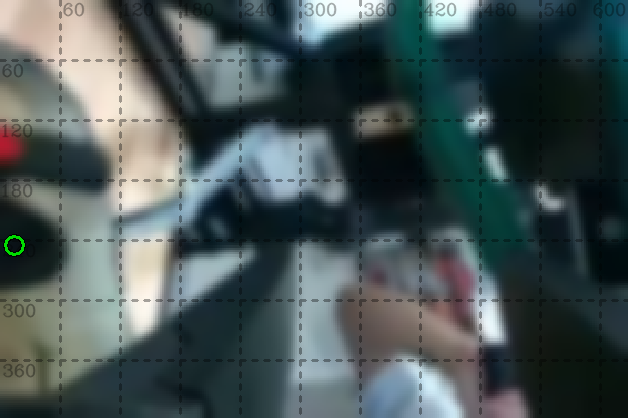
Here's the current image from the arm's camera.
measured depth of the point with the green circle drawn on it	20 centimeters.
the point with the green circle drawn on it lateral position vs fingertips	12 centimeters to the left.
